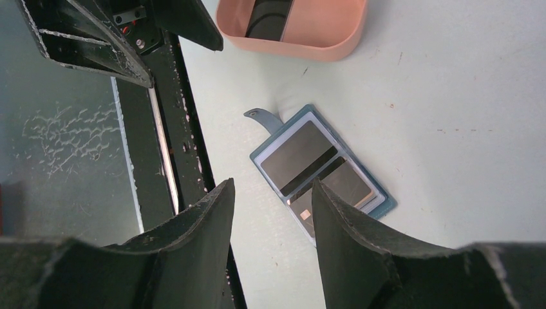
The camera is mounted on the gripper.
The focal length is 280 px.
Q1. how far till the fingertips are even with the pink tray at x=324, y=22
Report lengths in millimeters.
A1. Still 274 mm.

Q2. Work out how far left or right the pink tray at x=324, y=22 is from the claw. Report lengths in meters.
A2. Maybe 0.066 m right.

